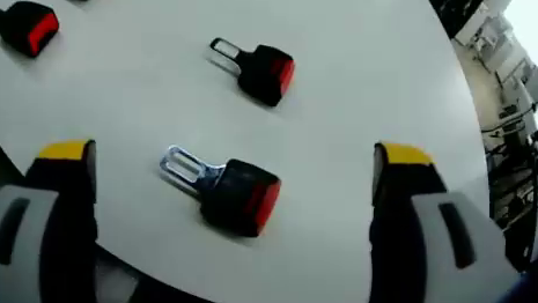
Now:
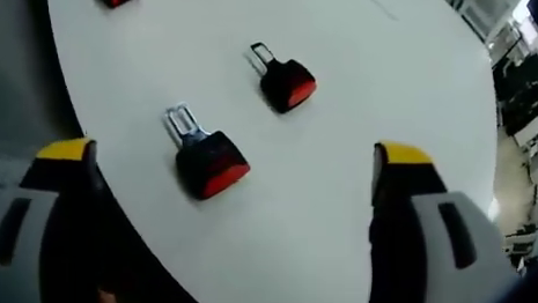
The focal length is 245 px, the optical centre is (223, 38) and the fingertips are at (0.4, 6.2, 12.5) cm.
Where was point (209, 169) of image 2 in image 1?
[248, 208]
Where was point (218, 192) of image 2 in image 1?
[264, 224]
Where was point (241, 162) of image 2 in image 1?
[273, 181]
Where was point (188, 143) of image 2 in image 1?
[205, 189]
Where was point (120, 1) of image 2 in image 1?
[41, 45]
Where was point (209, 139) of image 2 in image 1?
[226, 173]
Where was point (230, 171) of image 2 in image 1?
[267, 196]
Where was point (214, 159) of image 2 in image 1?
[246, 193]
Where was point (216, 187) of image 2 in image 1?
[262, 221]
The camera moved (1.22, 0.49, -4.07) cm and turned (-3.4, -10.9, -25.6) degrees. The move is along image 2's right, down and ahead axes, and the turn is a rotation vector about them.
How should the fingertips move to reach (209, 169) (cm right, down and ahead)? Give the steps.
Match in image 1: (248, 208)
Lens distortion: too large to triangulate
Estimated depth ~ 17.0 cm
Right of the camera ~ -1.1 cm
Down from the camera ~ 10.1 cm
Offset = (right, down, depth) - fingertips = (-1.1, 10.1, 17.0) - (0.4, 6.2, 12.5) = (-1.5, 3.9, 4.5) cm
Would the fingertips close on that exact spot? no
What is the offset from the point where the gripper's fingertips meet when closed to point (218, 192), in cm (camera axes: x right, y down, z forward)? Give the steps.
Match in image 1: (264, 224)
Lens distortion: too large to triangulate
Estimated depth ~ 17.4 cm
Right of the camera ~ -0.4 cm
Down from the camera ~ 12.7 cm
Offset = (right, down, depth) - fingertips = (-0.4, 12.7, 17.4) - (0.4, 6.2, 12.5) = (-0.8, 6.5, 4.9) cm
Would the fingertips close on that exact spot? no
